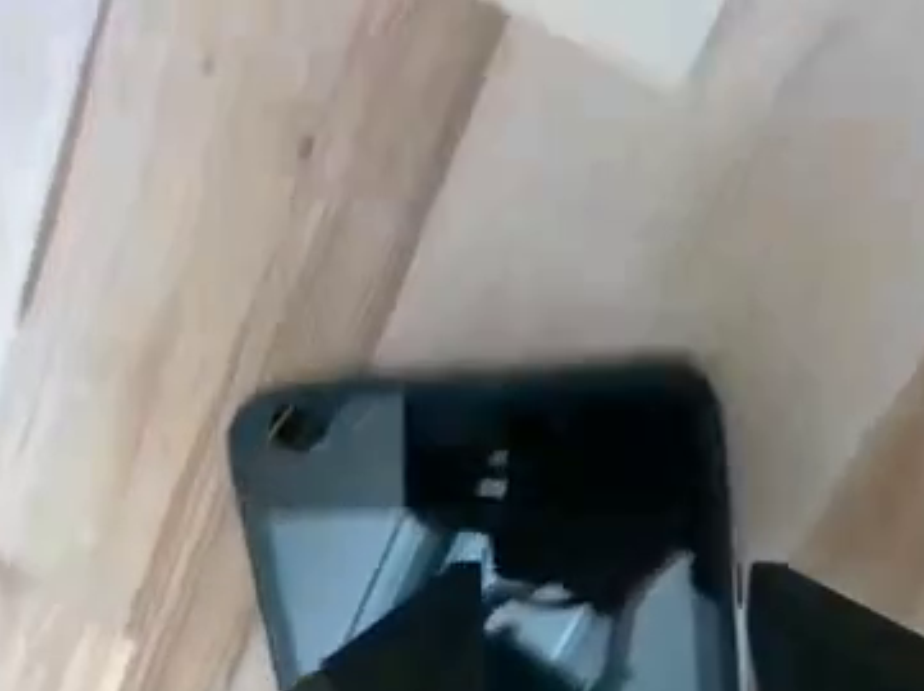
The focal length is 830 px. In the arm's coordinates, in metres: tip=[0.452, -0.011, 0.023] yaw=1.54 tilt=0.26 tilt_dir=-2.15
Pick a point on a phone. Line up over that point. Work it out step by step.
Phone: pixel (538, 477)
Spot straight below the gripper: (635, 583)
Gap right in the image: about -0.014 m
Gap up in the image: about 0.016 m
Image right, in the arm's axes = (cos(yaw), sin(yaw)) = (cos(1.54), sin(1.54)) = (0.031, 1.000)
Image up, in the arm's axes = (-sin(yaw), cos(yaw)) = (-1.000, 0.031)
Move = gap right * image right + gap up * image up = -0.014 * (0.031, 1.000) + 0.016 * (-1.000, 0.031) = (-0.016, -0.014) m
Target = tip + move = (0.452, -0.011) + (-0.016, -0.014) = (0.436, -0.025) m
Length of the move = sqrt((-0.016)^2 + (-0.014)^2) = 0.021 m
Already lined up (within 0.02 m)? 0.021 >= 0.02, so no
